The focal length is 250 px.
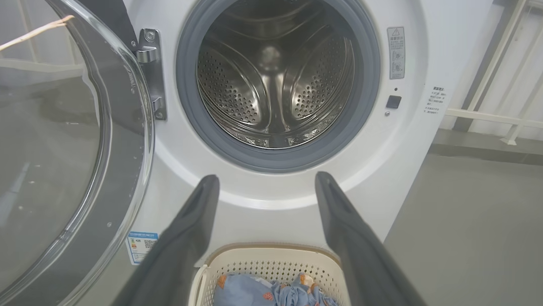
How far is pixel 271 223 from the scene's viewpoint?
1.734 ft

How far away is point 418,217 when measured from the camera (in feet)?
2.849

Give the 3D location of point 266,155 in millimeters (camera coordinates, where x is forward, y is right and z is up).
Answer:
(486, -10, -4)

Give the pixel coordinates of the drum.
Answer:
(274, 75)

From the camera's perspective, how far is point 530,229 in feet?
2.811

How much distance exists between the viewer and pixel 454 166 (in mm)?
1214

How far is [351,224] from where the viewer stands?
0.076 m

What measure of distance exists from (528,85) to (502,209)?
2.135ft

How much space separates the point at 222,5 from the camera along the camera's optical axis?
32.5 cm

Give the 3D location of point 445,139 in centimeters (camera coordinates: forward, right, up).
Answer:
(134.1, 94.9, 7.3)

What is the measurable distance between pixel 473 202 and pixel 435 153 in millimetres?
421

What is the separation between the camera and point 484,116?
4.220 ft

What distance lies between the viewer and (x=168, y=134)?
0.425 metres

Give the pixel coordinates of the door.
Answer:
[26,151]

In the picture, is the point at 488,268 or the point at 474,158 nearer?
the point at 488,268

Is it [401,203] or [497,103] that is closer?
[401,203]

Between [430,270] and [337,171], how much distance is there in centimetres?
46.3

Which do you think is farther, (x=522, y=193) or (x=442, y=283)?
(x=522, y=193)

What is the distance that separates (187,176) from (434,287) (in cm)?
67.2
